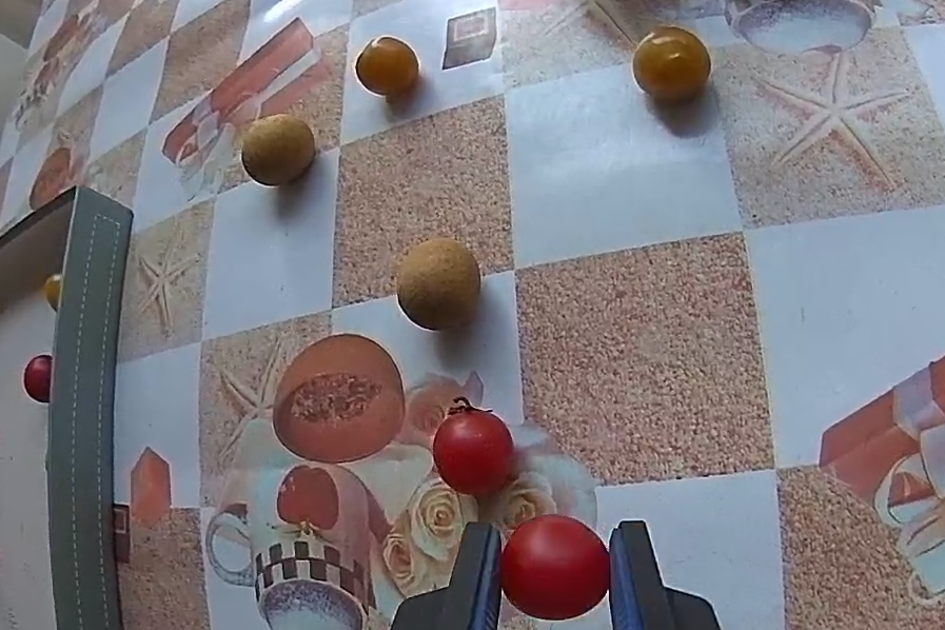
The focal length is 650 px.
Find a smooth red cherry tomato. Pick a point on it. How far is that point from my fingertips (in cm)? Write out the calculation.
Where the fingertips would meet: pixel (555, 560), depth ≈ 12.9 cm
Smooth red cherry tomato: pixel (554, 569), depth ≈ 11.8 cm
Ahead = object depth - fingertip depth = 11.8 - 12.9 = -1.1 cm
Right of the fingertips ≈ 0.0 cm
Down from the fingertips ≈ -0.1 cm
Distance = √(ahead² + right² + down²) = √((-1.1)² + 0.0² + (-0.1)²) = 1.1 cm
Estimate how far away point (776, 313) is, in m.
0.160
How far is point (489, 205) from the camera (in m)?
0.192
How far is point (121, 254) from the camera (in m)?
0.251
